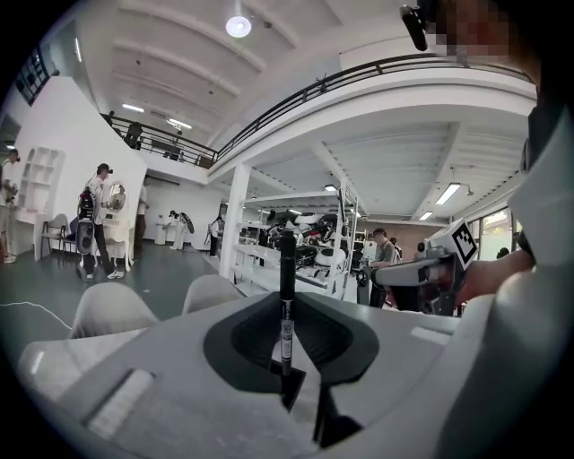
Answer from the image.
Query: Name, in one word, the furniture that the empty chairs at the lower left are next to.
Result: Table
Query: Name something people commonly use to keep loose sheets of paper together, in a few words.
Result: A paper clip
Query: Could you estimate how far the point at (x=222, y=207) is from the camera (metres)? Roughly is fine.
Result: approximately 5.5 m
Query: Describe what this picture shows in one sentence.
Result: A fisheye view of a large white indoor workspace with a balcony, where a dark pen-like object is in front of the camera, with chairs, shelves and several people beyond.
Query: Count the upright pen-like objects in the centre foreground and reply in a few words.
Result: Just one
